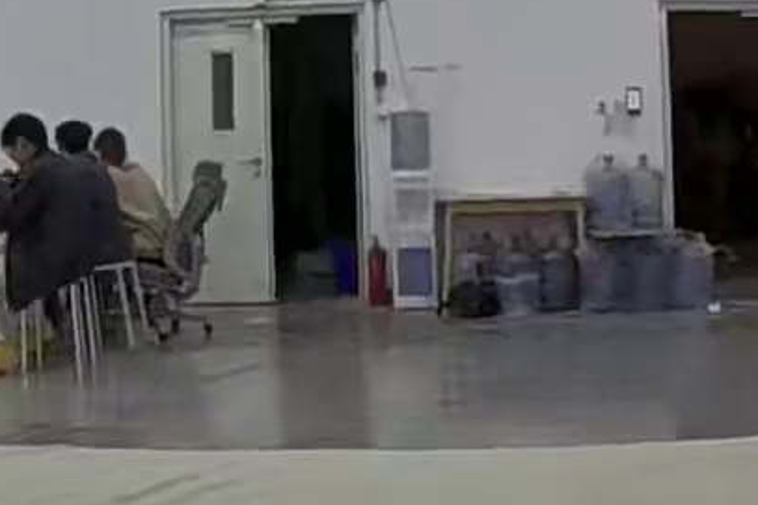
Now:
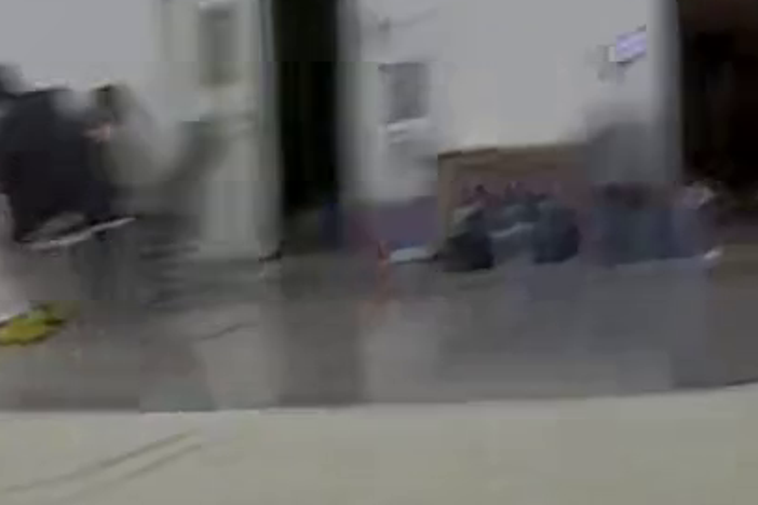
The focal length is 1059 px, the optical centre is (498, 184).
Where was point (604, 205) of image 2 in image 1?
[609, 257]
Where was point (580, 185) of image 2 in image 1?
[584, 236]
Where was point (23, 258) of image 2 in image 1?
[28, 294]
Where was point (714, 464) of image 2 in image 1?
out of view
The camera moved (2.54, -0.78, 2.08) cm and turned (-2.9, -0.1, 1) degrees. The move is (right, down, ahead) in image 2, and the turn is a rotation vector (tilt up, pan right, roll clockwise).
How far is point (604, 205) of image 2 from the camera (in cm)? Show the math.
Match in image 1: (609, 257)
Lens distortion: small
With the camera's turn undone = (609, 257) rotated by (2.9, 0.1, -1) degrees = (611, 201)
Disparity in x = 611 - 604 = 7 px, too small to triangulate
Depth by eye ≈ 667.6 cm
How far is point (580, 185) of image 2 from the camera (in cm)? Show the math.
Match in image 1: (584, 236)
Lens distortion: small
With the camera's turn undone = (584, 236) rotated by (2.9, 0.1, -1) degrees = (586, 181)
Disparity in x = 586 - 580 = 6 px, too small to triangulate
Depth by eye ≈ 690.3 cm
